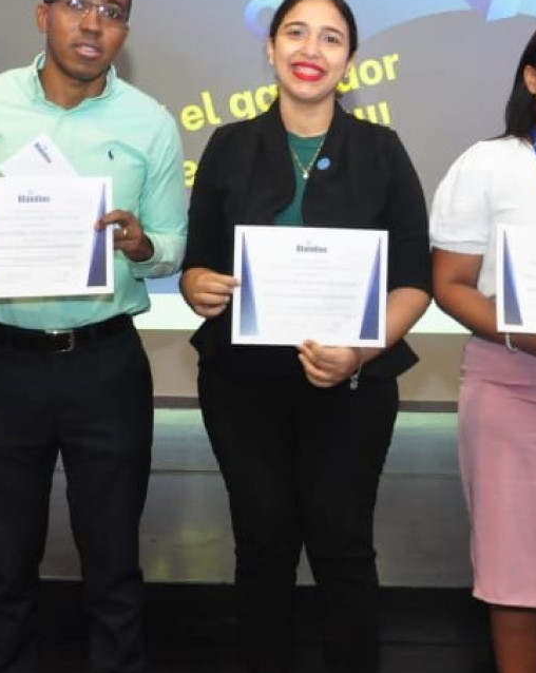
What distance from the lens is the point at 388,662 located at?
8.24 feet

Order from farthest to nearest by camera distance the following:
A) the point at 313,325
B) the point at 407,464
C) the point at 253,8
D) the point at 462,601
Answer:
the point at 253,8 > the point at 407,464 > the point at 462,601 > the point at 313,325

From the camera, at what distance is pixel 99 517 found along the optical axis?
6.91 feet

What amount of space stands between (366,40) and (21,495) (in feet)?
13.5

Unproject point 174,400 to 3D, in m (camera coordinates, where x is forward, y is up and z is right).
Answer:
(5.84, -0.34, -0.50)

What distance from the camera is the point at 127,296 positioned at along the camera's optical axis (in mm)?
2117

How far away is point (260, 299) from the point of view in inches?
76.0

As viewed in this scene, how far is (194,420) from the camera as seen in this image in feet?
17.0

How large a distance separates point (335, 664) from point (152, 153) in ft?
3.49

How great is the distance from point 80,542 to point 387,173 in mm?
928

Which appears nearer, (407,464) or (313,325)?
(313,325)

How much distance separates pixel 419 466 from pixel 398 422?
1.07m

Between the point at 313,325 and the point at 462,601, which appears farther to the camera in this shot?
the point at 462,601

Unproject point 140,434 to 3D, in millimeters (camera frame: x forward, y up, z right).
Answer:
(2123, -190, -248)

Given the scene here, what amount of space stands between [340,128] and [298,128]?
0.08m

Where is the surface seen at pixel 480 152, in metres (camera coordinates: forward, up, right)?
(2.10, 0.35, 0.41)

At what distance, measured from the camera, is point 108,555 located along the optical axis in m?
2.11

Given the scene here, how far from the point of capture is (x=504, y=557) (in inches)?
84.7

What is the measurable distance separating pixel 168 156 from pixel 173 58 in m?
3.75

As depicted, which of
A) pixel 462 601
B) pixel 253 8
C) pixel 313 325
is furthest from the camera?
pixel 253 8

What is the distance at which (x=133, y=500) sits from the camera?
214cm

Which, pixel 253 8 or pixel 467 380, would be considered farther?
pixel 253 8

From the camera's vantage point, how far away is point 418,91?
224 inches
